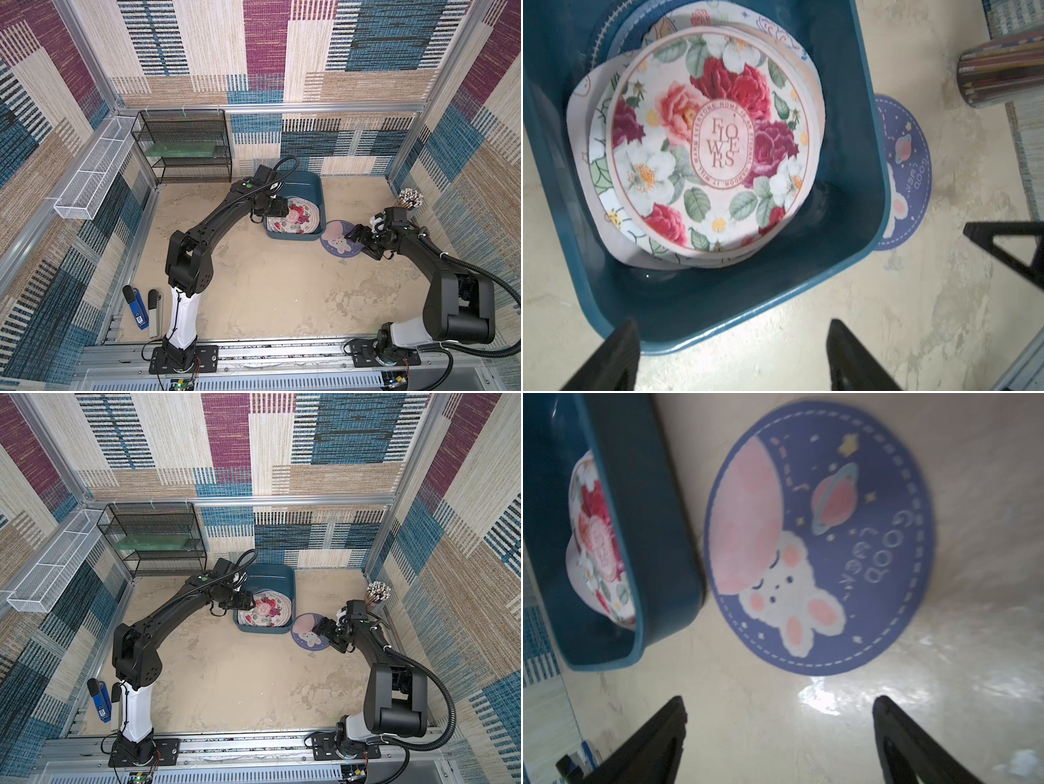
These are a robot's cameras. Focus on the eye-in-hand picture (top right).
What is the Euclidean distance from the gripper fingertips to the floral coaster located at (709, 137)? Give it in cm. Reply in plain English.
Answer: Measured at the fingertips, my distance to the floral coaster located at (709, 137) is 15.2cm.
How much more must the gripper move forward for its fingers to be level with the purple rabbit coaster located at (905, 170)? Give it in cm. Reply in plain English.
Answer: Looking down the gripper's axis, the fingertips are behind the purple rabbit coaster located at (905, 170) by 23.8cm.
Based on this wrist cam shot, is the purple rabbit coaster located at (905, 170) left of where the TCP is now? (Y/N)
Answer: N.
